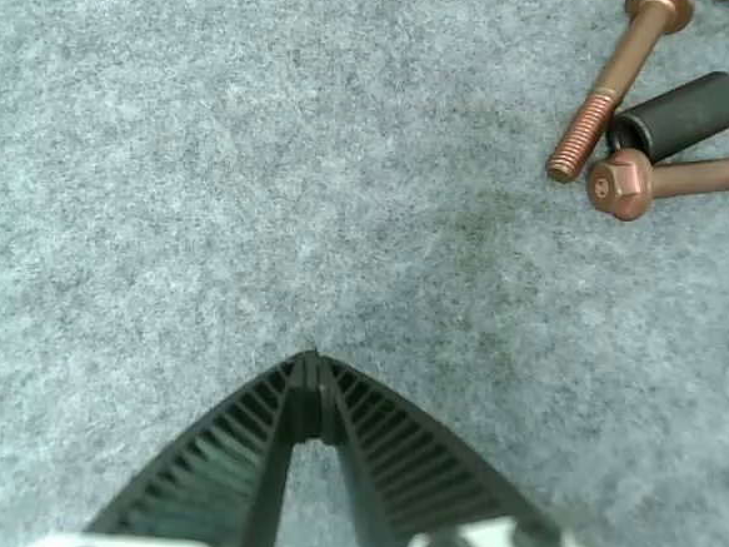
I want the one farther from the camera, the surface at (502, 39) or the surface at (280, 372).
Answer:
surface at (502, 39)
